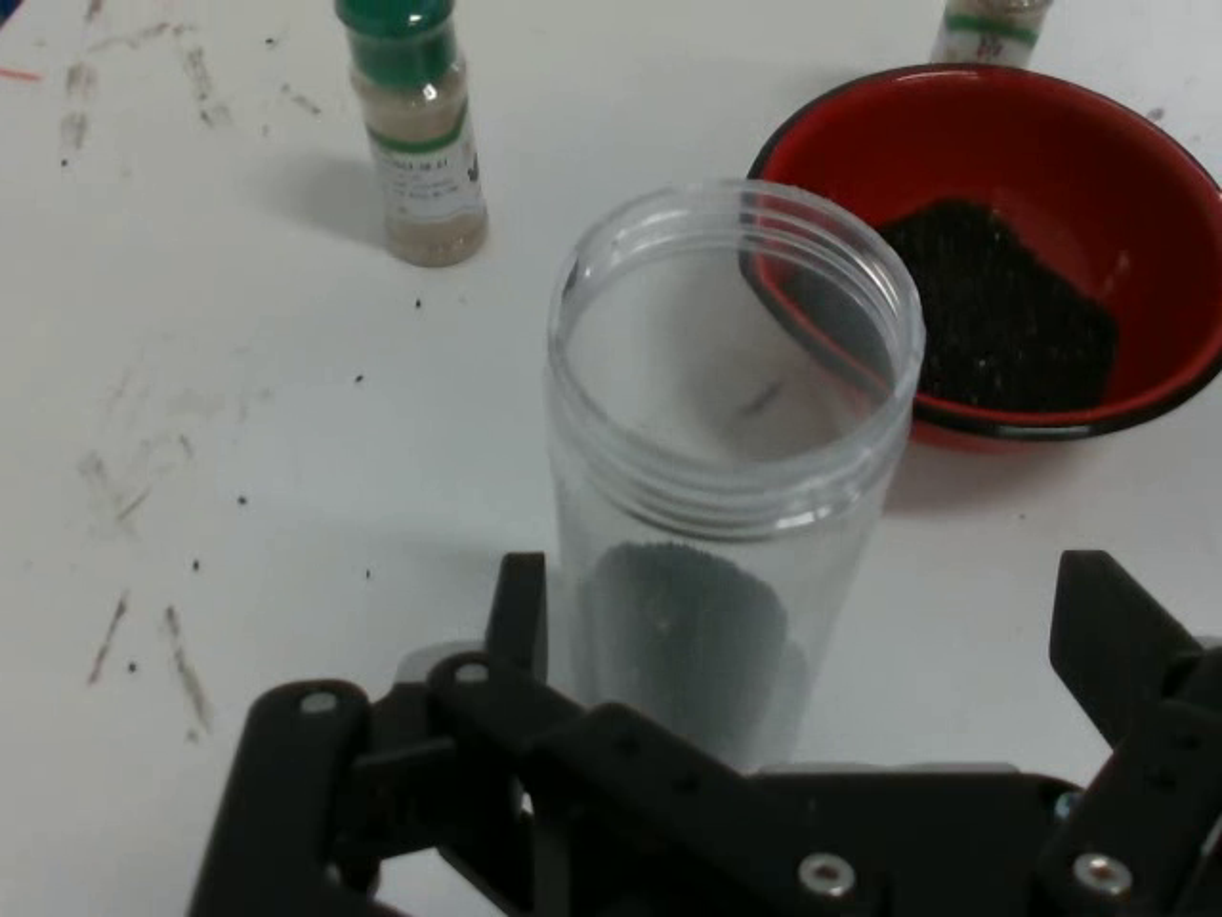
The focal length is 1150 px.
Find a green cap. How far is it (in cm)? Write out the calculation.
Location: (401, 39)
Opposite edges: (350, 43), (455, 43)
Apparent size = 455 − 350 = 105 px
Physical size ≈ 3.2 cm
Distance = focal length × physical size ÷ apparent size = 1150 × 3.2 ÷ 105 = 35.0 cm
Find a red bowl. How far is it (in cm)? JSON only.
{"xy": [1096, 190], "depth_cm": 39.9}
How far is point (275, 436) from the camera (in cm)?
38.9
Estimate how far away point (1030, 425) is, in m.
0.32
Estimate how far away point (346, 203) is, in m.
0.45
